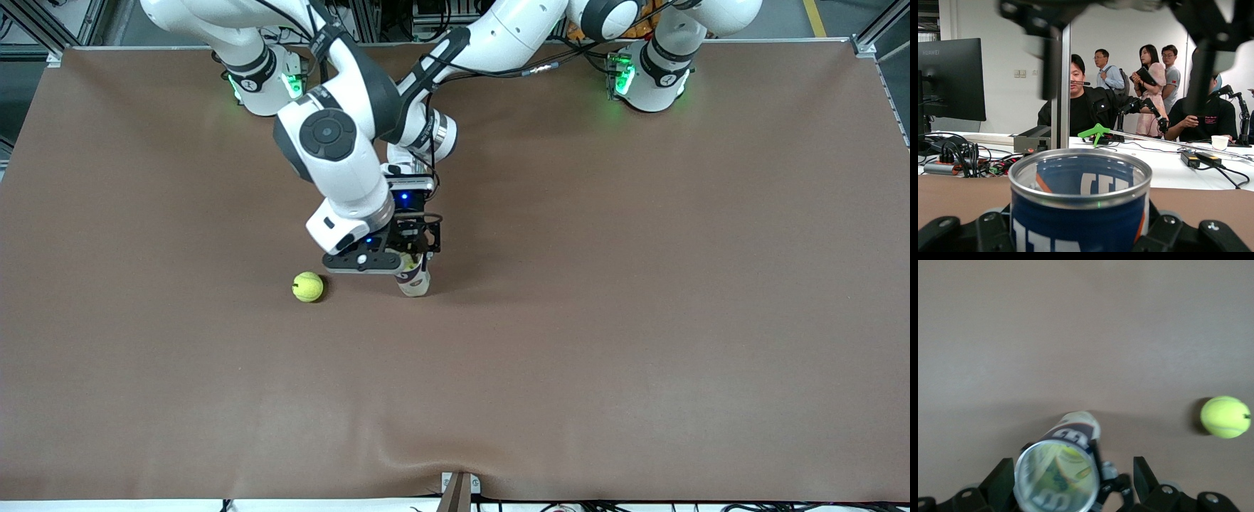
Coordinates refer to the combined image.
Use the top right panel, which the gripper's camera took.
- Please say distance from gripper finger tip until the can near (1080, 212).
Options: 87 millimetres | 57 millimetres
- 87 millimetres
